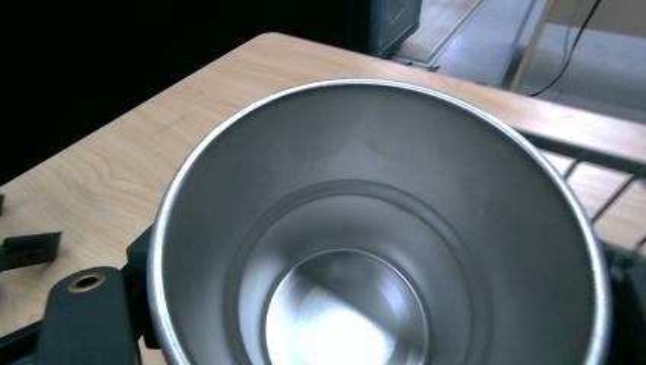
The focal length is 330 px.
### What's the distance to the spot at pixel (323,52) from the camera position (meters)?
around 0.491 meters

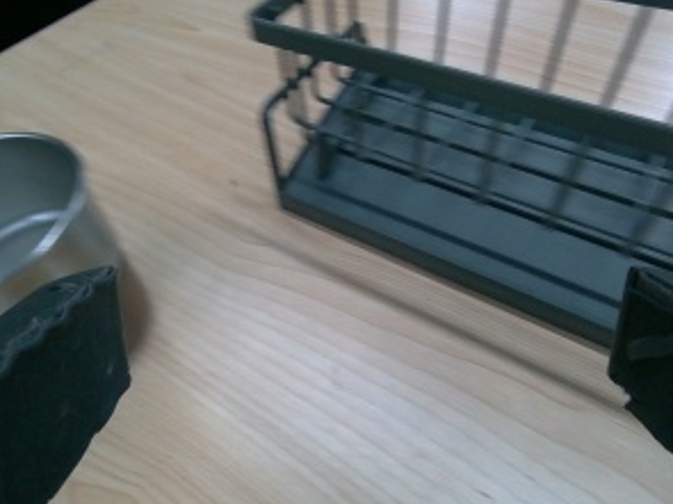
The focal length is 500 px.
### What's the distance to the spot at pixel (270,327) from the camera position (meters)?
around 0.216 meters

